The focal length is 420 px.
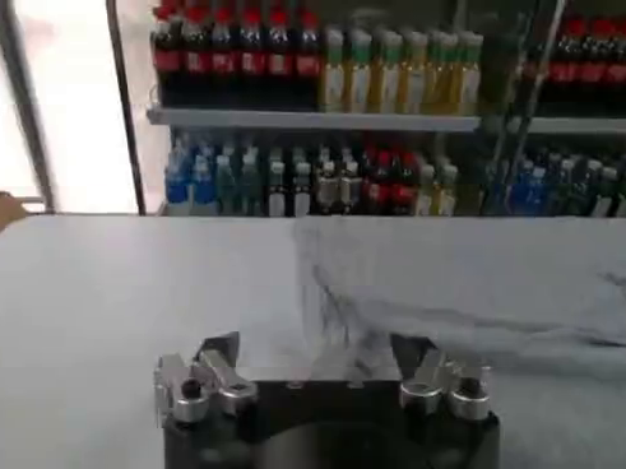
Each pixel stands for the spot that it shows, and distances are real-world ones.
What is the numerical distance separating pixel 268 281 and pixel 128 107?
839mm

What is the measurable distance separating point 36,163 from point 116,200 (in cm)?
34.9

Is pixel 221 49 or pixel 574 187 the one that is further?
pixel 574 187

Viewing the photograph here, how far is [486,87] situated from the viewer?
1.136 meters

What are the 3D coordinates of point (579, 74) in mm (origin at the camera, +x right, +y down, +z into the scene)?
(710, -427, 1159)

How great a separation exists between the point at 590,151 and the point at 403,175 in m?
0.628

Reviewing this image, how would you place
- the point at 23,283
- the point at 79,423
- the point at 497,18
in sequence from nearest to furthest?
the point at 79,423 → the point at 23,283 → the point at 497,18

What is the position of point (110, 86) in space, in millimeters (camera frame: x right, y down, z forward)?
(-806, -589, 1629)

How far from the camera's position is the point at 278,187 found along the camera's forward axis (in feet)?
3.989

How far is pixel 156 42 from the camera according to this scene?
1.029 metres

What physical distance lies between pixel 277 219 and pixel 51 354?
0.230 m

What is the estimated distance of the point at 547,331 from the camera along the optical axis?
0.980ft

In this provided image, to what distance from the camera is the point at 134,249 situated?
1.183ft

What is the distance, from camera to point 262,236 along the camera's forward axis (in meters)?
0.391

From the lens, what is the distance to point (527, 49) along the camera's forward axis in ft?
3.269

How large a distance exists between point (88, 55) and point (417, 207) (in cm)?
135.8

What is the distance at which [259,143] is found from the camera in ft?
4.337

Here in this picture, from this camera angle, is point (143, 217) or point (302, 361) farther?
point (143, 217)

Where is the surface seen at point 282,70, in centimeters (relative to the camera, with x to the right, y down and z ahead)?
(-8.0, -41.8, 107.4)

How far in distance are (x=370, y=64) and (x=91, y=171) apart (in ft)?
4.283

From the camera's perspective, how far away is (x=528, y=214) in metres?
1.306

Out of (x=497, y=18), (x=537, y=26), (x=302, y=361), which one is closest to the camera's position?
(x=302, y=361)

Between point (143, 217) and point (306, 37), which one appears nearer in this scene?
point (143, 217)
